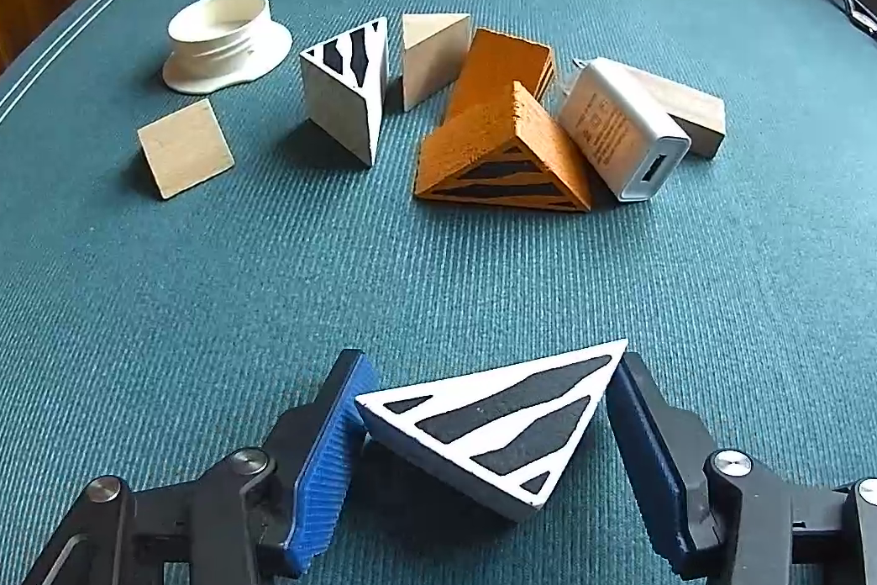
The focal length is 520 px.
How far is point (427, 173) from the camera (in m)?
0.167
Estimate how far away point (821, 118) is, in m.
0.231
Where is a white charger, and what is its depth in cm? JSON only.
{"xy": [614, 120], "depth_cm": 16.4}
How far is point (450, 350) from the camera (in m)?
0.133
